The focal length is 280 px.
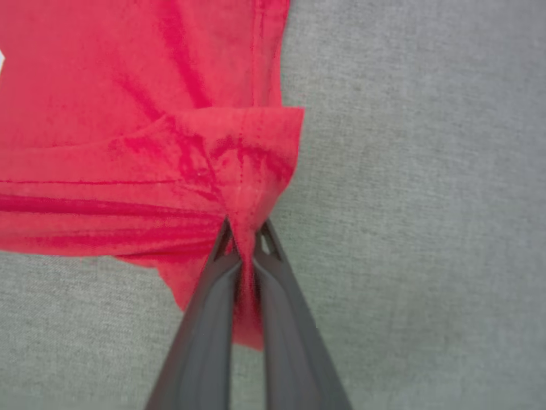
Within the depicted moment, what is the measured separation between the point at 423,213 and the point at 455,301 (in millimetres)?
47

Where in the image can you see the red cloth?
(244,188)

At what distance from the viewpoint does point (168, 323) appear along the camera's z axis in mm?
129

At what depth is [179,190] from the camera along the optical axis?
124mm

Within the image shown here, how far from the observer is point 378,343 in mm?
143

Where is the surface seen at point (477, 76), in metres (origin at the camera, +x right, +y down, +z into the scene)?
(0.109, -0.069, 0.157)

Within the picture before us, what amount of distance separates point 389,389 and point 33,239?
0.619ft

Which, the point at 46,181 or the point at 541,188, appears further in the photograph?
the point at 541,188

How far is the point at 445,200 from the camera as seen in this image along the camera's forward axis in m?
0.149

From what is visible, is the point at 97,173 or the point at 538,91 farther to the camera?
the point at 538,91

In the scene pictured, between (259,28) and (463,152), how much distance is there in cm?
12.1

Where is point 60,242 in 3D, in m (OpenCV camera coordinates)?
(-0.100, 0.018, 0.120)

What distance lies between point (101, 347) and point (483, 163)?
0.699 ft

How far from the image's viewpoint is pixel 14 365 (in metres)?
0.121

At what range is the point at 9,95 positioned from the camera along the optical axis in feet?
0.395

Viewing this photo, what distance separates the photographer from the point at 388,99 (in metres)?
0.147

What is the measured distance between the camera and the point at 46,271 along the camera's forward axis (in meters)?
0.121
